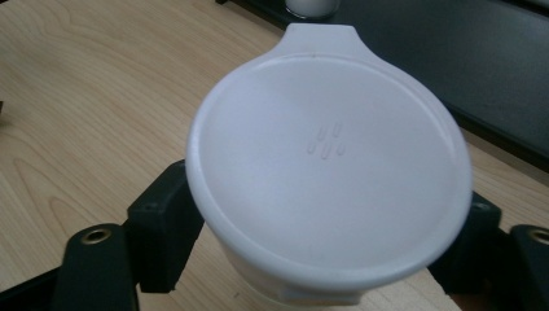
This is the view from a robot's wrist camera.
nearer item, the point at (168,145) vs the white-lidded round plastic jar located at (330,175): the white-lidded round plastic jar located at (330,175)
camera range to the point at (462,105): 22.5 cm
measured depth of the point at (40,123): 22.3 cm
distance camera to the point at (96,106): 23.3 cm
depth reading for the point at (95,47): 27.3 cm
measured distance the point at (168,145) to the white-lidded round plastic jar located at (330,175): 17.4 cm
